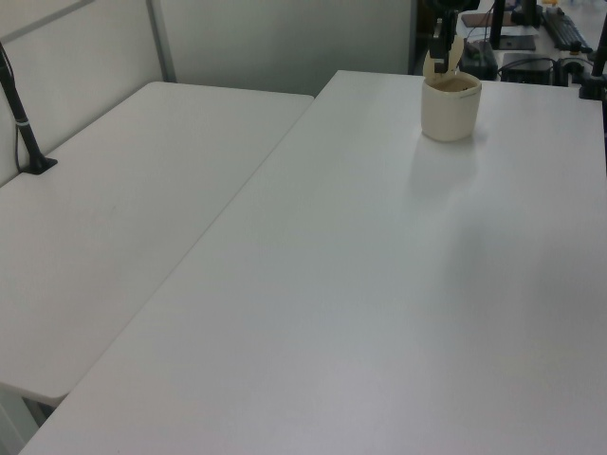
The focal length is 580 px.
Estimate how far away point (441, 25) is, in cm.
98.8
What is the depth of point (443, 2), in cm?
96.5
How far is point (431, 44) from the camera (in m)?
0.999
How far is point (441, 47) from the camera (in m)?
1.001
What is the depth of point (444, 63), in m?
1.058
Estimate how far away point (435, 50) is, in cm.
103.0
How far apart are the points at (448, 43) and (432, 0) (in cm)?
8.5
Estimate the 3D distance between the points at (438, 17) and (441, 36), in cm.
3.4
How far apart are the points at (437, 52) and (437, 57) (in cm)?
2.2
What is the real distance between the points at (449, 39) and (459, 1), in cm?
7.1
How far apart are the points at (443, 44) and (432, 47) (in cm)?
2.5
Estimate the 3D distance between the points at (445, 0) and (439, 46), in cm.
7.5
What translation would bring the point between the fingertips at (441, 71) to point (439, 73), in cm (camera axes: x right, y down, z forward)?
-0.5, 0.6, -0.8
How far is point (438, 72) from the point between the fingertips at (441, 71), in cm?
1.7
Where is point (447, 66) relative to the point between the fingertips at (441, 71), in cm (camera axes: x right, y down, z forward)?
0.7, -0.5, -1.5
